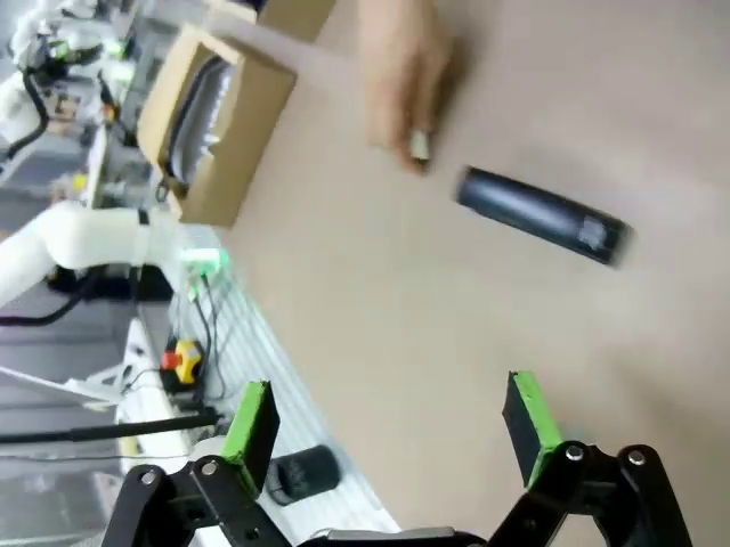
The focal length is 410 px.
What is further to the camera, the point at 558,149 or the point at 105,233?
the point at 105,233

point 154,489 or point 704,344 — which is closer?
point 154,489

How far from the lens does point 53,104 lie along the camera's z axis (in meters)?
2.14

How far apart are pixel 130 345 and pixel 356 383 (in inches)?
38.27

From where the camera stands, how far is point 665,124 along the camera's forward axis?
0.21 metres

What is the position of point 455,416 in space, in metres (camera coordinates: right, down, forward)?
(0.075, 0.112, 0.327)

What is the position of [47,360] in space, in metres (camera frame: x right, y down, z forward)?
(-3.064, 0.761, 3.105)

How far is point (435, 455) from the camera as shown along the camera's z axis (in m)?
0.34

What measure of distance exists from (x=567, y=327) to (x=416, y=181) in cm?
18.1

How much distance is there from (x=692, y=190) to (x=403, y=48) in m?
0.23

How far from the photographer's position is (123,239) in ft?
2.42

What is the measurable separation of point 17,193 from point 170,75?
312.6 cm

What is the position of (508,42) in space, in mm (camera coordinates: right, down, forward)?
(119, -199, 290)

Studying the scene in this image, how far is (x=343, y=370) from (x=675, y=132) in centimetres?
36.5

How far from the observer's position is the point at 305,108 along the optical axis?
18.63 inches

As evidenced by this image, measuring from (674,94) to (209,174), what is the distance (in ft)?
1.68

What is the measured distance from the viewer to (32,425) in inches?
85.05

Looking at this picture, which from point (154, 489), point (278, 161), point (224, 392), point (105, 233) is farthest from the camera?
point (224, 392)

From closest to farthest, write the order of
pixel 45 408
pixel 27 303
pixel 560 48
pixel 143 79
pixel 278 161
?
pixel 560 48 < pixel 278 161 < pixel 143 79 < pixel 45 408 < pixel 27 303

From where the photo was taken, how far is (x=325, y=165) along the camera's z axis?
445 mm

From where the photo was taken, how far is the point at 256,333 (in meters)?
0.80

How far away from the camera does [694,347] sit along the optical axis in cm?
20.3

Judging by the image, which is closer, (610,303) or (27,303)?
(610,303)
